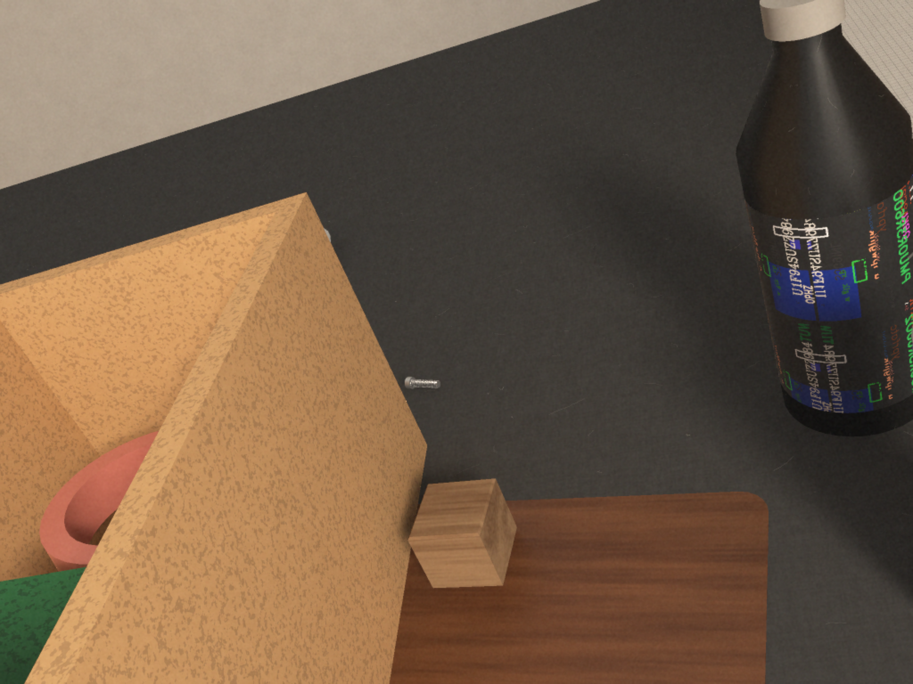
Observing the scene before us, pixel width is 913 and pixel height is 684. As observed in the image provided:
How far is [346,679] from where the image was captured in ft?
1.205

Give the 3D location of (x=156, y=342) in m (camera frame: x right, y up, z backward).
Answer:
(-0.161, 0.000, -0.493)

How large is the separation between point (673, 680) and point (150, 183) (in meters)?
1.016

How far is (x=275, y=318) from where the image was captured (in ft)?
1.255

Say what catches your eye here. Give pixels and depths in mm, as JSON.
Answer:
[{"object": "block", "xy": [464, 533], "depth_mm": 414}]

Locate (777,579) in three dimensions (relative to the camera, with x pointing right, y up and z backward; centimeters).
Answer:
(13.4, -9.9, -38.2)

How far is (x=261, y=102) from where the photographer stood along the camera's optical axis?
355.3 centimetres

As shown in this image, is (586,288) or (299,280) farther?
(586,288)

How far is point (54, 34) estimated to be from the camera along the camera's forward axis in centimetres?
330.9

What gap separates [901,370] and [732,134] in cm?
36.9

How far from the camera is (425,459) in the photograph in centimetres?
52.8

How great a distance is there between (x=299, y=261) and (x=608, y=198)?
359 millimetres

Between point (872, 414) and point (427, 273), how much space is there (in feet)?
1.226

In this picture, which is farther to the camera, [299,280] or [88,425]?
[88,425]

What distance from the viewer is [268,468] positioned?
0.347m

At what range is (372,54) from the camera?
353.5 cm

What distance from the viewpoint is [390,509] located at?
456mm

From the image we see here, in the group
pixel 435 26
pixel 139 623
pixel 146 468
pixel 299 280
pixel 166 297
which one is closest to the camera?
pixel 139 623
